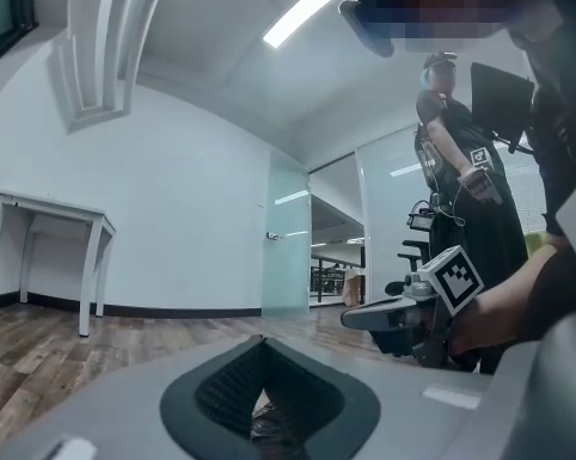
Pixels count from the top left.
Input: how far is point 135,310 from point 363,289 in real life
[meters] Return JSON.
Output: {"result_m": 3.58}
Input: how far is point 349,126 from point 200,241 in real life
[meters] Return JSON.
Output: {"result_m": 2.77}
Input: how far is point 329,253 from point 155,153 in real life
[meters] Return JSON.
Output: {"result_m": 3.86}
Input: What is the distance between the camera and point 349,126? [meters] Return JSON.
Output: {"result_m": 2.69}
